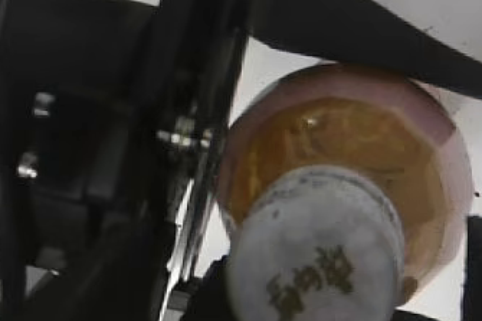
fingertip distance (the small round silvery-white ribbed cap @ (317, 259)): 9 mm
